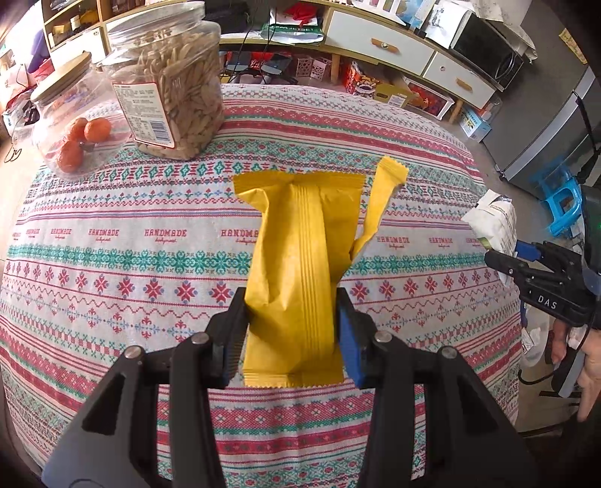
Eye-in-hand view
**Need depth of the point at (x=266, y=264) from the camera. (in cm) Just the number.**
10.5

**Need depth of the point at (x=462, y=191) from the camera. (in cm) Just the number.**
26.4

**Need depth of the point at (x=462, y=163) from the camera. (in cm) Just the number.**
30.0

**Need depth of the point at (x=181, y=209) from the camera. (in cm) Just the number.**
18.5

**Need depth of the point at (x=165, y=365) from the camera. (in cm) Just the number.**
6.3

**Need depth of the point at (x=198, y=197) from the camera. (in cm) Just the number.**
19.2

